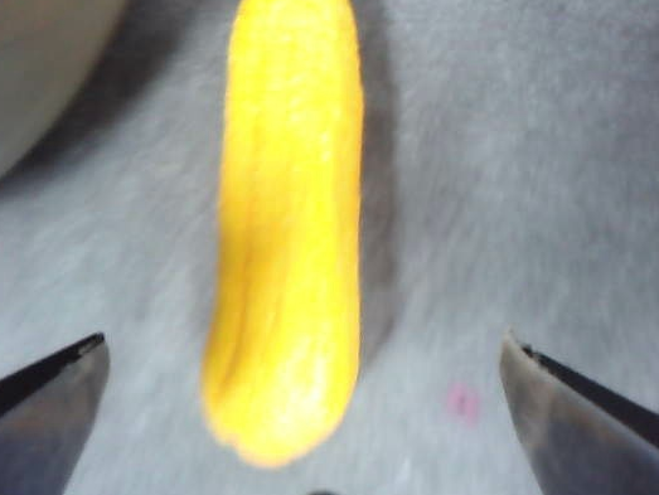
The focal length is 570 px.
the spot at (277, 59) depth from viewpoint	6 inches
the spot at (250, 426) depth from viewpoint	5 inches
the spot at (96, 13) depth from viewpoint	6 inches
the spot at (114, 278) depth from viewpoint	7 inches
